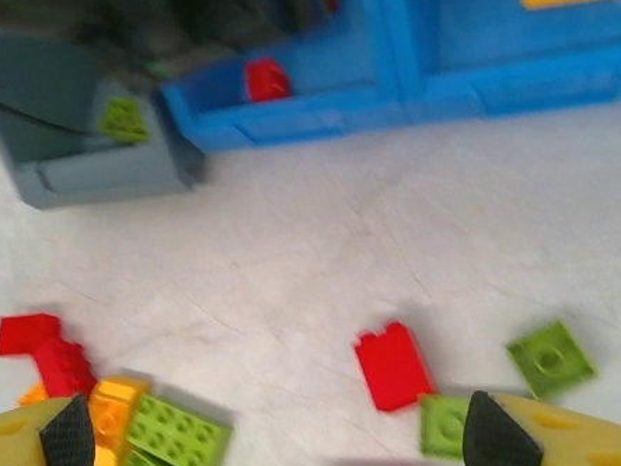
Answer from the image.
Prompt: Toward the grey bin @ (48, 80): must the red lego @ (397, 379) shift left or right in the frame?
Response: Left.

Prompt: To reach the grey bin @ (48, 80) in this image, which way should the red lego @ (397, 379) go vertically?
Response: Up.

Prompt: Is the grey bin @ (48, 80) closer to the camera or farther from it than the red lego @ (397, 379)?
Response: Farther.

Prompt: Is the red lego @ (397, 379) less than 2 in wide from edge to edge? Answer yes or no.
Response: Yes.

